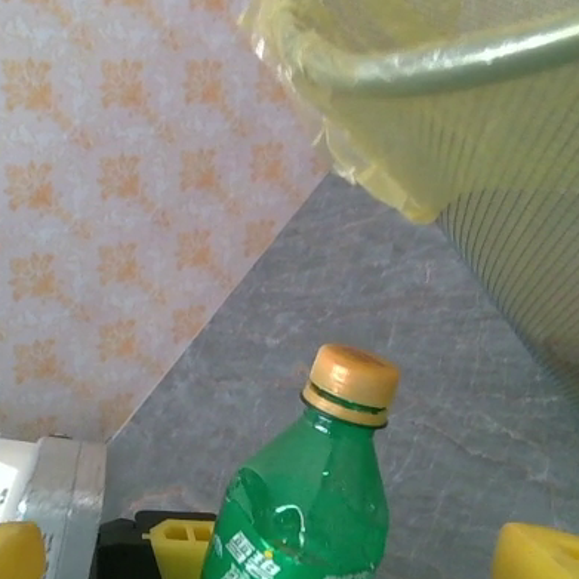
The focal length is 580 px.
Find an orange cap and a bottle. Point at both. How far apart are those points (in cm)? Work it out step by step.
Orange cap: pixel (353, 382), depth ≈ 19.5 cm
Bottle: pixel (299, 533), depth ≈ 18.9 cm
Gap across the image ≈ 5.2 cm
Depth gap = 19.5 − 18.9 = 0.6 cm
Straight-line distance = √(gap across the image² + depth gap²) = √(5.2² + 0.6²) = 5.2 cm
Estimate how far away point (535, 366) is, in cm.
38.9
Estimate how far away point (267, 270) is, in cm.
64.2
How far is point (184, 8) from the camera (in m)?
0.61
